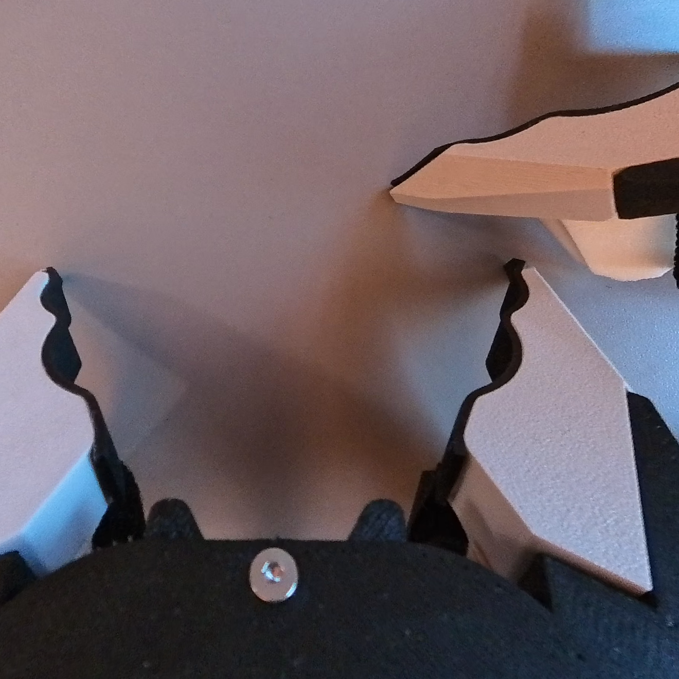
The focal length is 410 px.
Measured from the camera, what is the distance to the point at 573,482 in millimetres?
73

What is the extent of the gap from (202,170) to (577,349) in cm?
12.4

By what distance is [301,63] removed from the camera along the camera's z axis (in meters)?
0.145

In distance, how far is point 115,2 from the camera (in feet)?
0.453

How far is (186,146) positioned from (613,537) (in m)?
0.152

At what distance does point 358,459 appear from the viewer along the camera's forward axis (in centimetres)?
13.8

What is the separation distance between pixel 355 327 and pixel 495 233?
5.9 centimetres

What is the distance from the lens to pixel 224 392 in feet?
0.441

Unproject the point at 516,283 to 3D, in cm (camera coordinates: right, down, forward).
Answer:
(4.7, -1.6, 11.9)

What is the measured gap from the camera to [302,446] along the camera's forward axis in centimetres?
13.7

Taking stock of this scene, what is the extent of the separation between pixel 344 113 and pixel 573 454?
5.04 inches

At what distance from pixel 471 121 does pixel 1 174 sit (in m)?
0.173

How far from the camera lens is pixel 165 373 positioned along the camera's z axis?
13.3 cm

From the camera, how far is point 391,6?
15.0 centimetres

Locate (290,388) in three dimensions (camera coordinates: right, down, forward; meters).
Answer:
(-0.017, 0.015, 0.137)

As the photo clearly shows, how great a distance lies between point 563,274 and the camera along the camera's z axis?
14.9 centimetres

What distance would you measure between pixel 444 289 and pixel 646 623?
0.326 ft

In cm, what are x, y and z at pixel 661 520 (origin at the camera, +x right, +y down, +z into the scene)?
(4.4, 2.5, 6.9)
